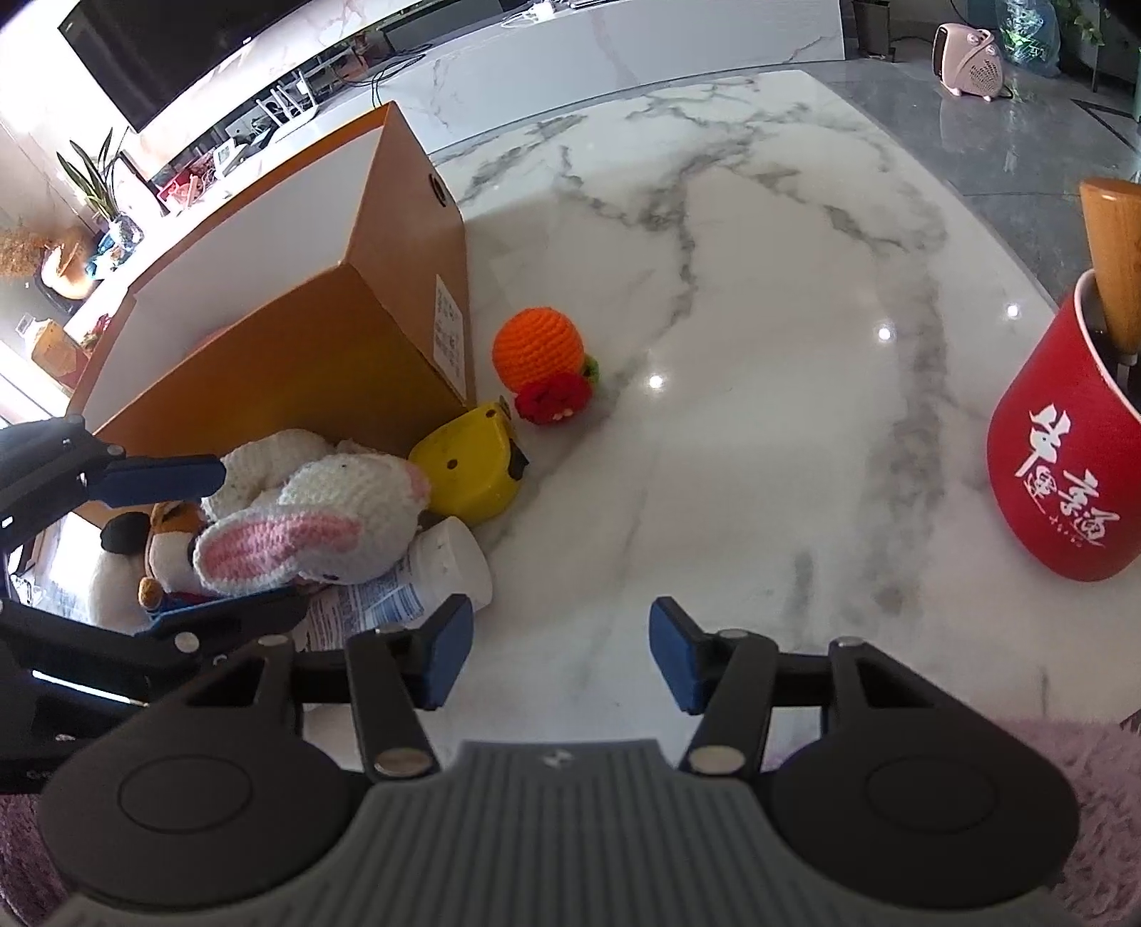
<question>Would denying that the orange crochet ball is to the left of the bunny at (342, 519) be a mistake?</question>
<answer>no</answer>
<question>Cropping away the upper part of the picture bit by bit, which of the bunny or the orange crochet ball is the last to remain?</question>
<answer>the bunny</answer>
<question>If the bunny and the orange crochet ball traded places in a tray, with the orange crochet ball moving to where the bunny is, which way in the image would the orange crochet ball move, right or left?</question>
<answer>left</answer>
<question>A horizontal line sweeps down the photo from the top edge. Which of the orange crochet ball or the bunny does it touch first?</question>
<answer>the orange crochet ball</answer>
